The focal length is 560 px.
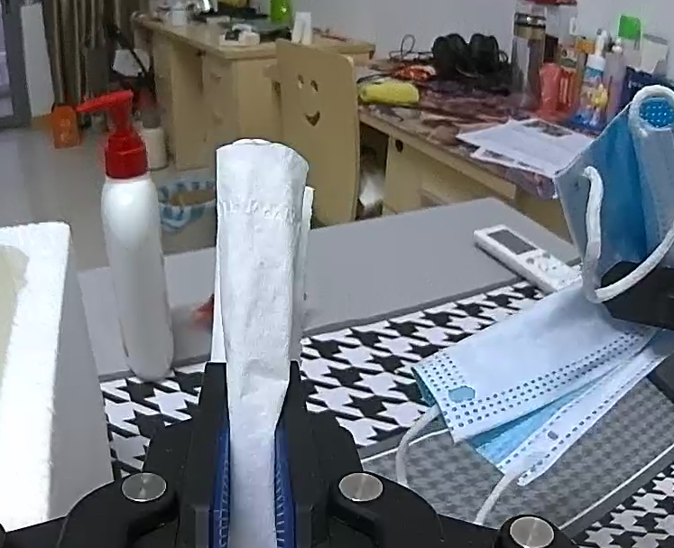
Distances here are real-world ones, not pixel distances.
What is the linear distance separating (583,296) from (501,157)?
0.74 m

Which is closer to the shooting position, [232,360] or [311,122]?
[232,360]

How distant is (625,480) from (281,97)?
1.24 m

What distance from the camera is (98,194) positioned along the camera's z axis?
2446 millimetres

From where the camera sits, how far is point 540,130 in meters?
1.03

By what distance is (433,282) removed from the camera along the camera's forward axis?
0.53m

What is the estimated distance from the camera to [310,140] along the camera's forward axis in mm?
1286

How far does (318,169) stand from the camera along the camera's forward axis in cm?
130.1

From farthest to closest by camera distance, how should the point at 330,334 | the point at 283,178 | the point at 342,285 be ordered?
the point at 342,285 → the point at 330,334 → the point at 283,178

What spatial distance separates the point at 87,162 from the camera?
2.79 metres

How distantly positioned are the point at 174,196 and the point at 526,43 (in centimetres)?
123.2

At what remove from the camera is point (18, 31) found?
3021 millimetres

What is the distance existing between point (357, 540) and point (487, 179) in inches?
31.64

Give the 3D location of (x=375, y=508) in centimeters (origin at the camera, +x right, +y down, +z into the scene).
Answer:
(0.7, 3.5, 7.9)

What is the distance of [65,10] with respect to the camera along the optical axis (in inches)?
118.31

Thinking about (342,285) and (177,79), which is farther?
(177,79)

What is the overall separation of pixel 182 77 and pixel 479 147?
1914 millimetres

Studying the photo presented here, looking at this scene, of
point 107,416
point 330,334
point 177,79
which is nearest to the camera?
point 107,416

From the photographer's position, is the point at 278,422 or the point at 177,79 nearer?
the point at 278,422

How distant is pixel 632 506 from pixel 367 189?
0.96 m

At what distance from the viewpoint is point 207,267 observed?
1.713 feet

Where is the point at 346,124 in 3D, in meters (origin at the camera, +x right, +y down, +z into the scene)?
(0.023, -0.309, 1.128)

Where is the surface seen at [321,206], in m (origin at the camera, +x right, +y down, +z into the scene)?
(-0.036, -0.162, 1.332)
